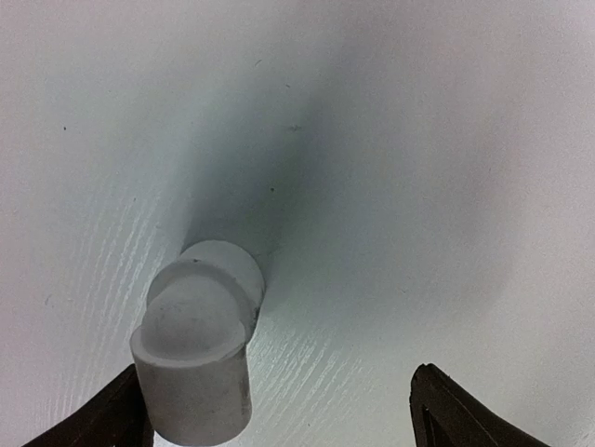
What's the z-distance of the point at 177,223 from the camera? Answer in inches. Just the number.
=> 4.7
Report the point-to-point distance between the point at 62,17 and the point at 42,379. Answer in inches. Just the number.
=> 7.8
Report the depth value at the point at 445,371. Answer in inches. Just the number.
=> 5.2
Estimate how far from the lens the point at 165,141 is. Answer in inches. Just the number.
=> 4.5
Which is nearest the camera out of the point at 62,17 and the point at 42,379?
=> point at 62,17
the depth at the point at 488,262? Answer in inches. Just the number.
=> 4.9
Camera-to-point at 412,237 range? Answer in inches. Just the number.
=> 4.8
